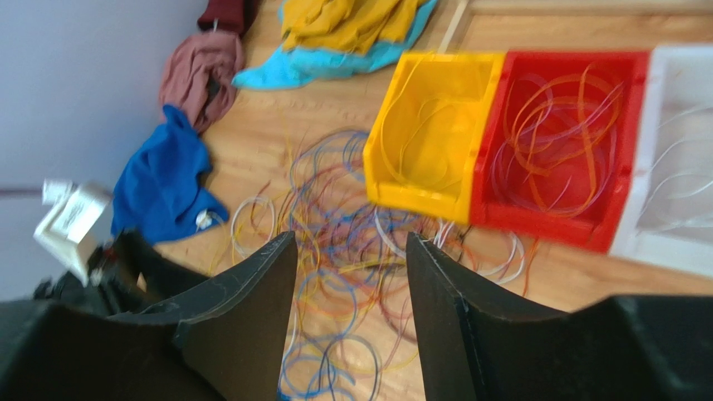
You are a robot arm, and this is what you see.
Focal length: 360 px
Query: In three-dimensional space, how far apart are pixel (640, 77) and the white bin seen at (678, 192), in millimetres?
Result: 114 millimetres
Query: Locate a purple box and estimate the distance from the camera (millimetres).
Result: This image doesn't seem to have a purple box in it.
